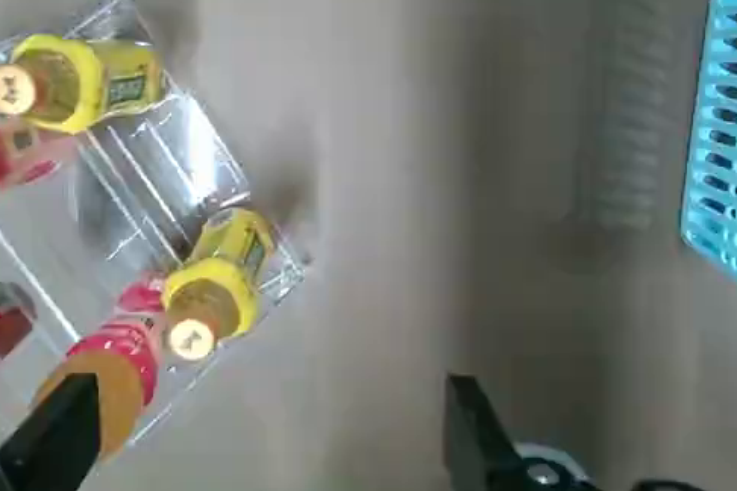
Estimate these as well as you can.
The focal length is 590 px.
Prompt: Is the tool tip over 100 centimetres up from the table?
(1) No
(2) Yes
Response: 1

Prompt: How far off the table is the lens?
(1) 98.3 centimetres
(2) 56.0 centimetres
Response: 2

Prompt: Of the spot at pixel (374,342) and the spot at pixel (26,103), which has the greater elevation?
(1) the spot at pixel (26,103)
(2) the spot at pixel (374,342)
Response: 1

